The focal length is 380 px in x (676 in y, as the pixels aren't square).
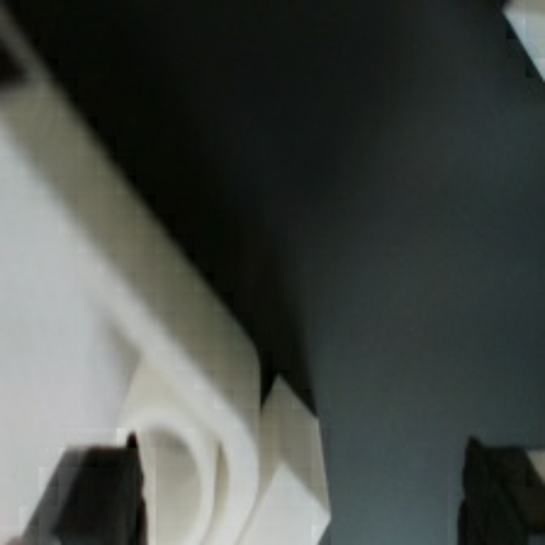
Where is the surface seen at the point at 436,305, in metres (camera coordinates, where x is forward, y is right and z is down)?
(0.145, 0.060, 0.008)

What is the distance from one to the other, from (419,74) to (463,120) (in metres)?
0.018

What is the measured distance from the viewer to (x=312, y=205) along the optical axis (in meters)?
0.135

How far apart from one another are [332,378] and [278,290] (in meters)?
0.030

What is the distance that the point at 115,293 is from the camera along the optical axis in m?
0.106

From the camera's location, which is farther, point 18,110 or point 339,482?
point 339,482

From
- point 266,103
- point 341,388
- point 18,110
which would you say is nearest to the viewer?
point 18,110

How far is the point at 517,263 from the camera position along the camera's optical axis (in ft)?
0.468

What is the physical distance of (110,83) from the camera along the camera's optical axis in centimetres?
12.4

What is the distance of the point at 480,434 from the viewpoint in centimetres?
15.7

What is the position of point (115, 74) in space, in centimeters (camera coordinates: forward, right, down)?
(12.4, -5.2, -3.5)

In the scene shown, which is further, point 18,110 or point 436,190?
point 436,190

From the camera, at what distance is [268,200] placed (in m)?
0.134

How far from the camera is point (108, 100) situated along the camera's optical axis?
12.5 cm

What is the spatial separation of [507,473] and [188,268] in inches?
3.90

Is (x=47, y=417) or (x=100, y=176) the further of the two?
(x=47, y=417)

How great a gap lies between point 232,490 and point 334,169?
0.226 ft

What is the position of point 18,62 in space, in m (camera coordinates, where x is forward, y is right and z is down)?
(0.121, -0.081, -0.036)

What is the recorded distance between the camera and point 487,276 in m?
0.143

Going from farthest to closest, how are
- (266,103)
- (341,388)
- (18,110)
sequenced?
(341,388)
(266,103)
(18,110)

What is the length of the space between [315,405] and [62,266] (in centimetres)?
9.7

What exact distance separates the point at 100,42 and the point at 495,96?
129 mm

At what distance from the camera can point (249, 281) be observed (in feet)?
0.459
